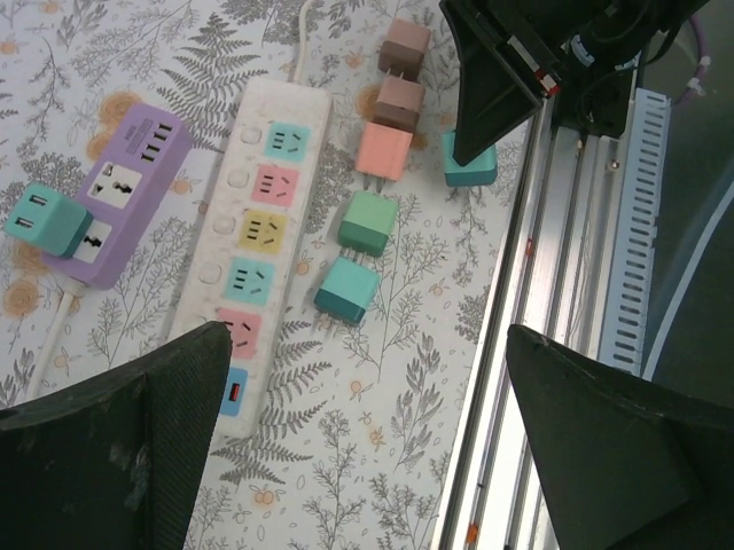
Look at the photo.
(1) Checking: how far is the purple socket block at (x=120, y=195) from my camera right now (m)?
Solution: About 0.363 m.
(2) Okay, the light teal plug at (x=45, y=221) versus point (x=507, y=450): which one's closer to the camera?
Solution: The light teal plug at (x=45, y=221).
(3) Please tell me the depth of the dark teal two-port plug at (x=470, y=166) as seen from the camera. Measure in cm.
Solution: About 37.5 cm.
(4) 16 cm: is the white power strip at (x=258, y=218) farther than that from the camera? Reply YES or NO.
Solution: YES.
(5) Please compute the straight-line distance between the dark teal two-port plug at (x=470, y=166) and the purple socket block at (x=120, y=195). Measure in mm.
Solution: About 288 mm.
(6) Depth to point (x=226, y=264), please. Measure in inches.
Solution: About 13.9 in.
